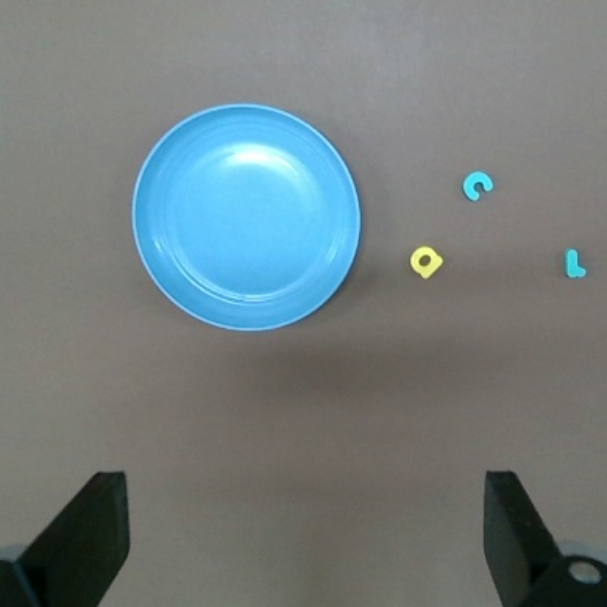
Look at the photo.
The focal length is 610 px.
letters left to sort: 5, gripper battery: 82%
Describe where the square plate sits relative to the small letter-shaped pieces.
The plate is round, not square; it's left of them
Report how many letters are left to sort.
5 letters
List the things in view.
A plate, three small letter-shaped pieces and two dark gripper fingers
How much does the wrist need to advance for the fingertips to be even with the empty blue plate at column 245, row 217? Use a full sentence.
The fingertips would draw even with the empty blue plate at column 245, row 217 after a forward move of 38.2 centimeters.
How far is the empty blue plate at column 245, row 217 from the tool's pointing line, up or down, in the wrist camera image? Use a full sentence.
The TCP, moving up or down in the tool frame to center on the empty blue plate at column 245, row 217, needs to go 6.2 centimeters up.
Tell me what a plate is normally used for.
Serving or holding food
